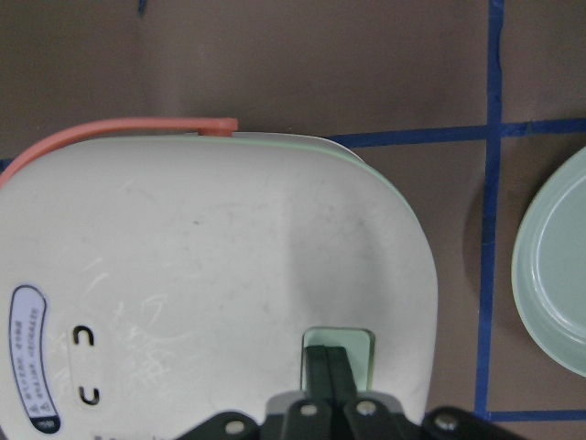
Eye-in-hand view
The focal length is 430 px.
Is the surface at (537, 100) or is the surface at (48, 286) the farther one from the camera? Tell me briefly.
The surface at (537, 100), I'd say.
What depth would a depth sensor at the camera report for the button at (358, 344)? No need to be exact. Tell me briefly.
It's about 15cm away.
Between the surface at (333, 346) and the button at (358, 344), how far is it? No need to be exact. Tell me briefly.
It comes to 1cm.
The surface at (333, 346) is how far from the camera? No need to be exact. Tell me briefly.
Roughly 15cm from the viewpoint.
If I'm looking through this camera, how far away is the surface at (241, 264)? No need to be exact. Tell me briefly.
It's 15cm away.
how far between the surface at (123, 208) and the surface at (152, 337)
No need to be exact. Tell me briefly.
roughly 5cm
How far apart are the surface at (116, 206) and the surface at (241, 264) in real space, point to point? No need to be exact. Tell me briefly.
I'd say 5cm.
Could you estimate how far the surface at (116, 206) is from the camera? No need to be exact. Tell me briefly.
About 15cm.
